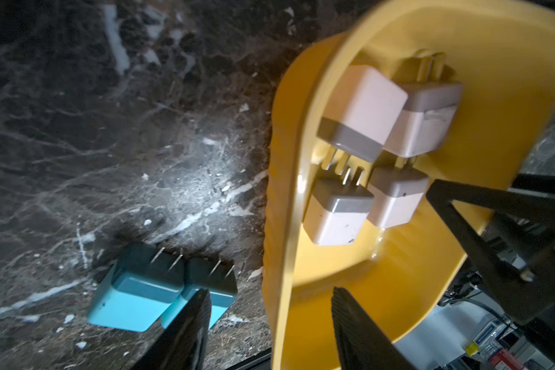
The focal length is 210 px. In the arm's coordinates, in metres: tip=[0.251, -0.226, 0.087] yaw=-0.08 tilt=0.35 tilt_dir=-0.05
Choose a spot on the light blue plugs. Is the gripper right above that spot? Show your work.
Light blue plugs: at (133, 294)
Where the gripper would land: (236, 210)
Gap right in the picture ≈ -0.070 m
Gap up in the picture ≈ -0.024 m
Picture right, in the arm's axes = (cos(yaw), sin(yaw)) = (cos(-0.08), sin(-0.08)) = (0.997, -0.080)
Picture up, in the arm's axes = (-sin(yaw), cos(yaw)) = (0.080, 0.997)
Move = gap right * picture right + gap up * picture up = -0.070 * (0.997, -0.080) + (-0.024) * (0.080, 0.997) = (-0.072, -0.018) m
Target = tip + move = (0.251, -0.226) + (-0.072, -0.018) = (0.179, -0.244) m
Length of the move = sqrt((-0.072)^2 + (-0.018)^2) = 0.074 m
Lined up (within 0.02 m)? 0.074 >= 0.02, so no
